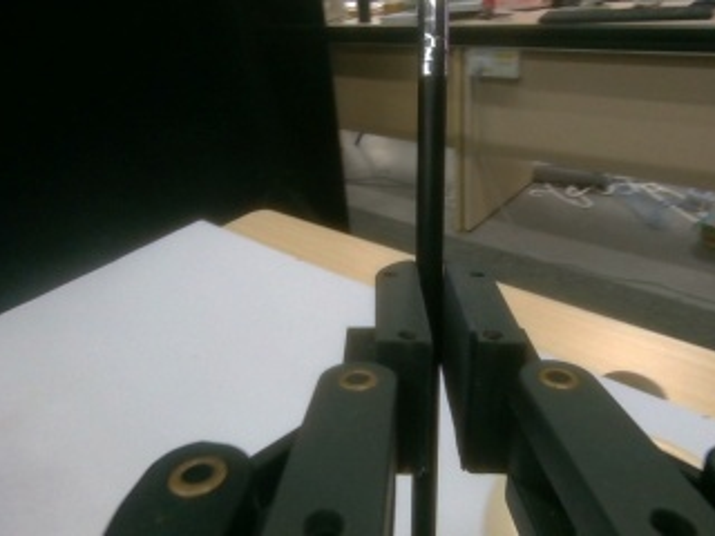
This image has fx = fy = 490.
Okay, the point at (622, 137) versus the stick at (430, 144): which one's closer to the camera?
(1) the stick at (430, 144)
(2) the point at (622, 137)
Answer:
(1)
